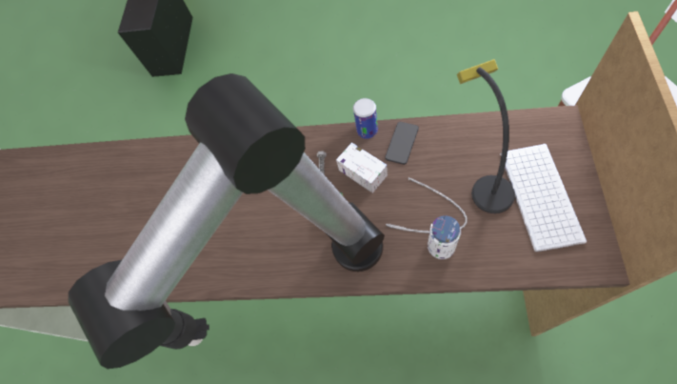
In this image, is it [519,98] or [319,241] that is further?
[519,98]

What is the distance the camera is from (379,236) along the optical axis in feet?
3.418

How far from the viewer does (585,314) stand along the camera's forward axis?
186.4cm

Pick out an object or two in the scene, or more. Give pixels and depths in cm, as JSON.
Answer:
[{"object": "phone", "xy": [402, 143], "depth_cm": 129.4}, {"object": "box", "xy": [362, 167], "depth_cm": 121.3}, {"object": "can", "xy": [366, 118], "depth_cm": 122.8}]

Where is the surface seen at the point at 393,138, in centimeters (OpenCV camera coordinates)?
(16.9, -16.3, 130.6)

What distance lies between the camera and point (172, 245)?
22.09 inches

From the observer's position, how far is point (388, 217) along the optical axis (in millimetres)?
1206

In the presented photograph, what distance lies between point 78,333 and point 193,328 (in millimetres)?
1389

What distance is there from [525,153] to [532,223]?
0.699ft

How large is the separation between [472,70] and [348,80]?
5.505 feet

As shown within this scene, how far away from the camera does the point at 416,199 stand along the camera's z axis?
1.217 meters

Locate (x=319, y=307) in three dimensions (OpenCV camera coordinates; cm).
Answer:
(-9.0, 54.9, 204.0)

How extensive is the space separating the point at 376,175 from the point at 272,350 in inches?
46.51

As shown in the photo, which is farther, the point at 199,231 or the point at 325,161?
the point at 325,161

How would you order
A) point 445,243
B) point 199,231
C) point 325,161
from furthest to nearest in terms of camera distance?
point 325,161, point 445,243, point 199,231

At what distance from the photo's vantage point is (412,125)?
1317 mm

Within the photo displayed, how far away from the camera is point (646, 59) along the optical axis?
3.046 feet

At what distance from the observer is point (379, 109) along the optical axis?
2.487 metres
